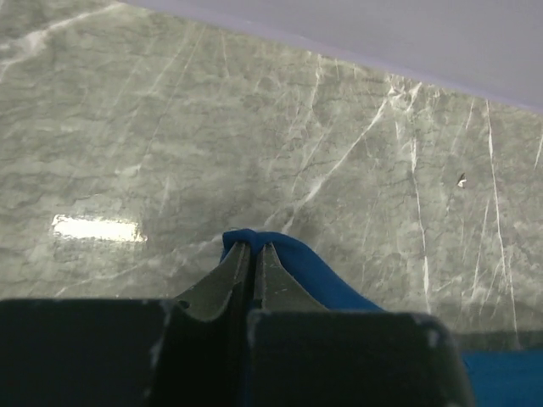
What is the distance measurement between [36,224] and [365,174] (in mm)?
250

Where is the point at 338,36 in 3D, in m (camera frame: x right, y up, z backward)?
(0.056, 0.138, -0.270)

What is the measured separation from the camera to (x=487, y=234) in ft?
1.082

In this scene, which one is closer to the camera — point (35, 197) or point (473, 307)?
point (35, 197)

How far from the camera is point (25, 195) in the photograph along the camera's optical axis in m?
0.211

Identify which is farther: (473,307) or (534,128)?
(534,128)

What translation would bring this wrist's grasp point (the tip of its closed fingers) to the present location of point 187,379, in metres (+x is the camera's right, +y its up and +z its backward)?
(-0.005, -0.005, 0.106)

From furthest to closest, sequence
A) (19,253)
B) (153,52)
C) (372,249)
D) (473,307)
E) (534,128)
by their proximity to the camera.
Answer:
1. (534,128)
2. (473,307)
3. (372,249)
4. (153,52)
5. (19,253)

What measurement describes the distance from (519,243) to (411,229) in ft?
0.458

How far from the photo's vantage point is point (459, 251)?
0.317 m

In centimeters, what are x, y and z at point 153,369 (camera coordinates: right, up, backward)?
(-1.1, -1.6, -3.2)

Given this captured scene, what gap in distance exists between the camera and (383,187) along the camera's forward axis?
0.295 m

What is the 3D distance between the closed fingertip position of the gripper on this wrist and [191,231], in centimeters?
10.6

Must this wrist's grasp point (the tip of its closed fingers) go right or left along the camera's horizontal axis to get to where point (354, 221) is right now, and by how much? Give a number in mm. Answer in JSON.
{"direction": "right", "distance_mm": 78}

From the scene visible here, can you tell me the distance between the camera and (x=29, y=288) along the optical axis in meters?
0.208

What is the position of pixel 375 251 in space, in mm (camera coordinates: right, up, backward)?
(92, -40, -288)

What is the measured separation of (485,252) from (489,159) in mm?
95

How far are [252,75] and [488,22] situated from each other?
178 mm

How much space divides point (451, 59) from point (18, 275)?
1.219ft

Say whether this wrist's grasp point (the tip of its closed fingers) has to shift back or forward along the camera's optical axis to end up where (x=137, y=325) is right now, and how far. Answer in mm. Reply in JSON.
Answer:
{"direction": "back", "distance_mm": 117}

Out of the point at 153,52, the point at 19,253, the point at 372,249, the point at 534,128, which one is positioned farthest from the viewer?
the point at 534,128

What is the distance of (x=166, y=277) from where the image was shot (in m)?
0.234

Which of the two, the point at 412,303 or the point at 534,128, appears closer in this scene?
the point at 412,303

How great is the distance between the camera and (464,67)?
0.980 feet

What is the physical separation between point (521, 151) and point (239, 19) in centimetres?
32.1

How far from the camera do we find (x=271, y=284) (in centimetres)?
9.1

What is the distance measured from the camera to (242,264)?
0.107 m
